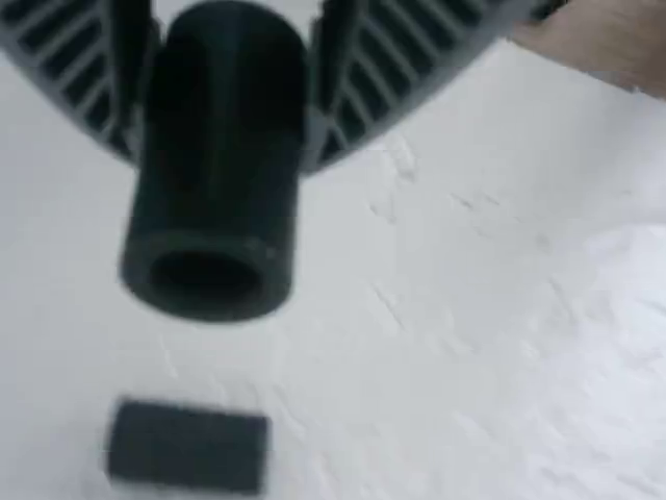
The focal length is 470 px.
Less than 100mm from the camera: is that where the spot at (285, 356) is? Nope
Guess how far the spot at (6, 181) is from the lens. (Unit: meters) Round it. 0.23m
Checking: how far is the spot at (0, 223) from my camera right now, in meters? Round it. 0.24m
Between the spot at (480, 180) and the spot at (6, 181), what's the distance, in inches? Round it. 9in
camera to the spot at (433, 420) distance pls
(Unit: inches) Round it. 11in
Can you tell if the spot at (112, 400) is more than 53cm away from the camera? Nope
